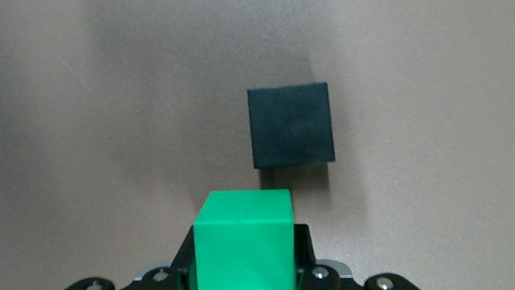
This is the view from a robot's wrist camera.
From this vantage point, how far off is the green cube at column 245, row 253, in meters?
Roughly 0.126 m from the viewpoint.
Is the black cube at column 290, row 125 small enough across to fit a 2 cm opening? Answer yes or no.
no
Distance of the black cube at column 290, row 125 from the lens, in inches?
5.9 in from the camera.
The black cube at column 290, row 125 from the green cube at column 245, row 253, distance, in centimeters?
Roughly 5.3 cm in a straight line.
